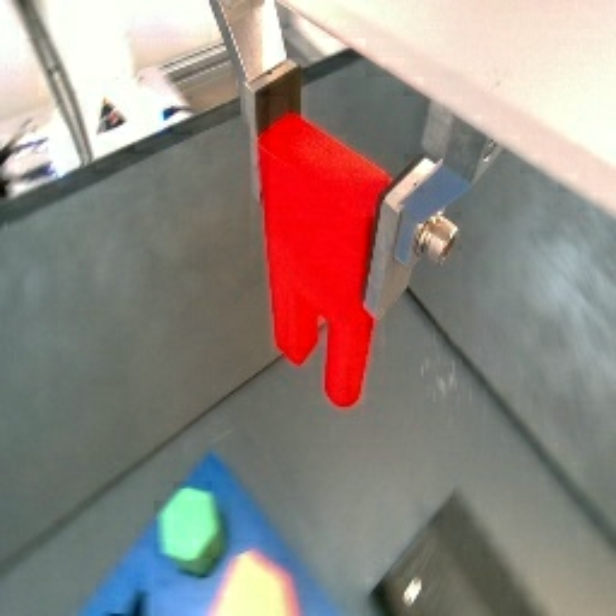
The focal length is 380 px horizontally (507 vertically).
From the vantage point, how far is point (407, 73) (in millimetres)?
75

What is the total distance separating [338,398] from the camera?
7.77 inches

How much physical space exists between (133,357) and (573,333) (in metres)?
0.460

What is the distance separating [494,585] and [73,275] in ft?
1.444

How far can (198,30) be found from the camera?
0.793 metres

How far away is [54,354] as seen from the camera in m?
0.348

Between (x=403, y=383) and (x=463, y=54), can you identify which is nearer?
(x=463, y=54)

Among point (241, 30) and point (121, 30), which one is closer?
point (241, 30)

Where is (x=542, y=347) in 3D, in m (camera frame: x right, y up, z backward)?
(0.267, -0.031, -0.413)

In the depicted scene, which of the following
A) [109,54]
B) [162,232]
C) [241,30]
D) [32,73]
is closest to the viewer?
[241,30]

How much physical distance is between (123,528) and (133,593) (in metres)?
0.079

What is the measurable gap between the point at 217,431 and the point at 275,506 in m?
0.089

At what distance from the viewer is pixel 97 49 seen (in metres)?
0.435

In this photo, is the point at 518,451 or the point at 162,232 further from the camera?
the point at 518,451

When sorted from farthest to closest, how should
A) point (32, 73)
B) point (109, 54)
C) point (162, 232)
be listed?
point (32, 73)
point (109, 54)
point (162, 232)

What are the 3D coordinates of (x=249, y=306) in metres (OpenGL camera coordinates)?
(-0.059, 0.003, -0.429)

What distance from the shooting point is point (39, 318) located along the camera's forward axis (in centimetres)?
34.0

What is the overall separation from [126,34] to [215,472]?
1.363 feet

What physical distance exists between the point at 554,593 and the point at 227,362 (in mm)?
367

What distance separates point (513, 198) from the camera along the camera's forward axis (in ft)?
1.440

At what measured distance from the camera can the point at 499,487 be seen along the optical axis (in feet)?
1.307

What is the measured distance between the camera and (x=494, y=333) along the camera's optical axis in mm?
441

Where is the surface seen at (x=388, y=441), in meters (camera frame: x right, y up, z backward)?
(0.098, -0.109, -0.417)
